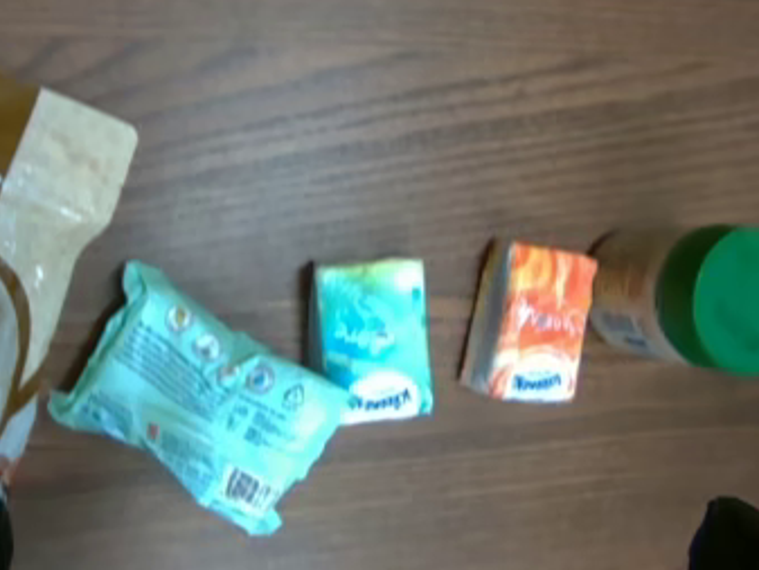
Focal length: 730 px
Which is horizontally closer to the image's left edge, the orange-red packet at pixel x=532, y=300 or the teal packet at pixel x=188, y=390?
The teal packet.
A robot computes the horizontal offset from the teal packet at pixel x=188, y=390 to the orange-red packet at pixel x=532, y=300 in image pixels, with x increasing rightward. Is that offset positive or negative?
Positive.
Reading the photo row by row from the top, which of the orange-red packet at pixel x=532, y=300 or the teal packet at pixel x=188, y=390 would you reach first?
The orange-red packet.
